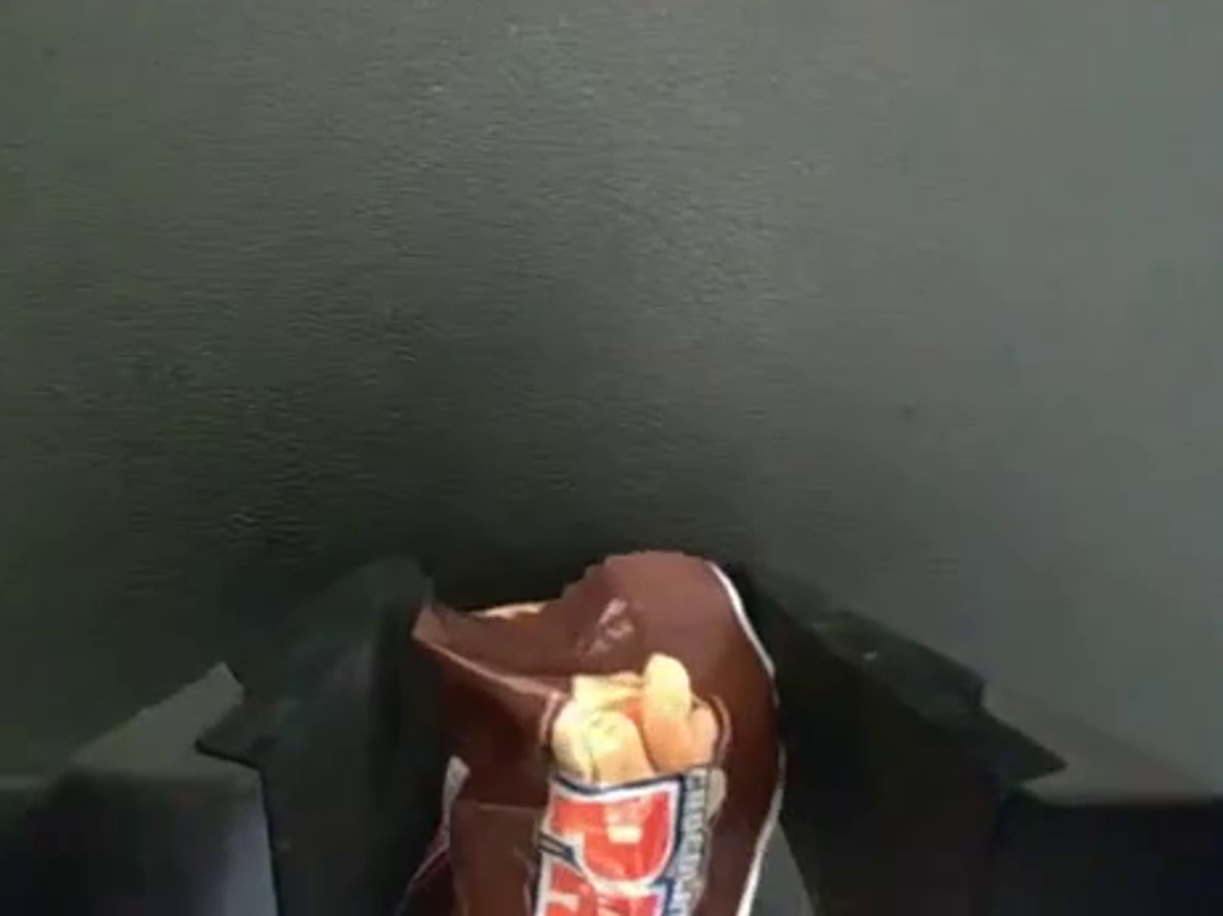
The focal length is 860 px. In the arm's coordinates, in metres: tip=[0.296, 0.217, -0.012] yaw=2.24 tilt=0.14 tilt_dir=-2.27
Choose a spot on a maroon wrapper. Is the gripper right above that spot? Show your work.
Maroon wrapper: at (607, 729)
Spot straight below the gripper: (577, 587)
Offset right in the picture ≈ 0.000 m
Offset up in the picture ≈ 0.002 m
Picture right, in the arm's axes = (cos(yaw), sin(yaw)) = (cos(2.24), sin(2.24)) = (-0.620, 0.784)
Picture up, in the arm's axes = (-sin(yaw), cos(yaw)) = (-0.784, -0.620)
Move = offset right × picture right + offset up × picture up = 0.000 × (-0.620, 0.784) + 0.002 × (-0.784, -0.620) = (-0.002, -0.001) m
Goal = tip + move = (0.296, 0.217) + (-0.002, -0.001) = (0.294, 0.216) m
Distance to move = √((-0.002)² + (-0.001)²) = 0.002 m
Lined up (within 0.02 m)? 0.002 < 0.02, so yes
